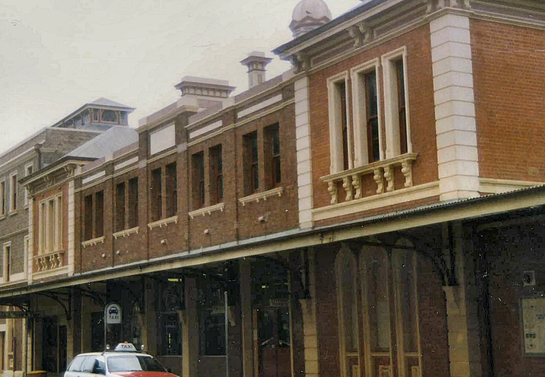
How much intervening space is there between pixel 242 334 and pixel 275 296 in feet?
7.69

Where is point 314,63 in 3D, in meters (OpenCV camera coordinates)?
(0.98, -2.90, 23.13)

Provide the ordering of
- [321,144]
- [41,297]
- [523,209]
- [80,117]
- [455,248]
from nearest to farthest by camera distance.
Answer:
[523,209] → [455,248] → [321,144] → [41,297] → [80,117]

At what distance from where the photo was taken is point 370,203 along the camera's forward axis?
68.9 ft

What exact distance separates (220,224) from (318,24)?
606 cm

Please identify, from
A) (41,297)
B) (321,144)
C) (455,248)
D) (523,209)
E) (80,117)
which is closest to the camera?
(523,209)

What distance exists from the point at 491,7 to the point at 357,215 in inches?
200

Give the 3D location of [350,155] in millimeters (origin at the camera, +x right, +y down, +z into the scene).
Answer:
(1680, -718, 21662)

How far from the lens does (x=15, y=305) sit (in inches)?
1504

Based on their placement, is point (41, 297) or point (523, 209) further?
point (41, 297)

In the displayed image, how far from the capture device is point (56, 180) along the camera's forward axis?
3919 cm

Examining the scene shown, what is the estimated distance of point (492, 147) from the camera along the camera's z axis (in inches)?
762

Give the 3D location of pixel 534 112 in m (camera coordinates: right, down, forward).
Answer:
(5.20, -1.51, 20.00)

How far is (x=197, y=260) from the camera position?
79.4ft

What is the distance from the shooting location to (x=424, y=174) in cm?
1963

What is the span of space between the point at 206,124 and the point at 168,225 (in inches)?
146

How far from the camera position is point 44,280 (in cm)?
3960

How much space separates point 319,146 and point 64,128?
78.2 ft

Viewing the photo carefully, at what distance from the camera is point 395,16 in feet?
67.1

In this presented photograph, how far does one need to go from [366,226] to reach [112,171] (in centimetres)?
1765

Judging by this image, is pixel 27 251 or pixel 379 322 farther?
pixel 27 251

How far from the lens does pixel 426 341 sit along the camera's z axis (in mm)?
19656

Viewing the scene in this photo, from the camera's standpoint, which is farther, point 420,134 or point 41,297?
point 41,297
